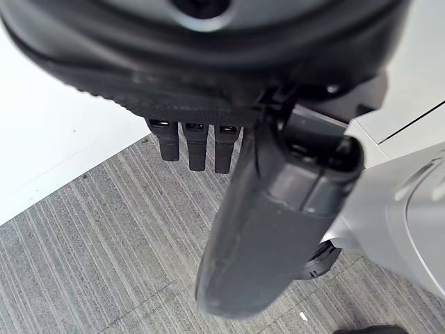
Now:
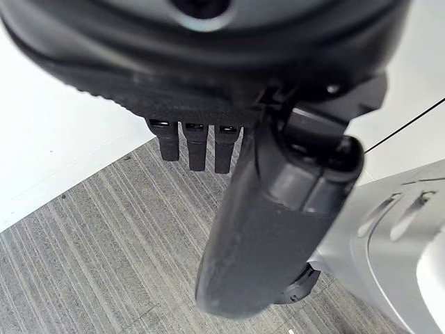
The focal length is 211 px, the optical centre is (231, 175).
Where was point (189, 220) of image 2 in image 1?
[204, 203]
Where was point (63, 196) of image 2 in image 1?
[84, 176]
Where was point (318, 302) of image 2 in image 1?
[331, 287]
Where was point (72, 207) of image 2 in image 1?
[93, 187]
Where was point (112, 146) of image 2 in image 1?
[131, 128]
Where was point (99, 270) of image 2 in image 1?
[118, 247]
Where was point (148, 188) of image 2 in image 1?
[165, 171]
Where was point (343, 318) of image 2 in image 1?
[356, 303]
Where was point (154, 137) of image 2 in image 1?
hidden
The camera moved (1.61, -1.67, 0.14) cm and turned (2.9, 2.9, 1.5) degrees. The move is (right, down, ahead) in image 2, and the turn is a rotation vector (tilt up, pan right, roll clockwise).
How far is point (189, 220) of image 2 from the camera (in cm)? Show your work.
Match in image 1: (204, 203)
Lens distortion: small
With the camera's turn undone = (204, 203) rotated by (-2.9, -2.9, -1.5) degrees = (194, 215)
Parallax in x = 194 - 189 = 5 px, too small to triangulate
Depth by eye ≈ 67.6 cm
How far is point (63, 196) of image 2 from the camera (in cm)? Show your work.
Match in image 1: (84, 176)
Lens distortion: small
With the camera's turn undone = (84, 176) rotated by (-2.9, -2.9, -1.5) degrees = (67, 191)
Parallax in y = 191 - 196 = -5 px, too small to triangulate
Depth by eye ≈ 70.7 cm
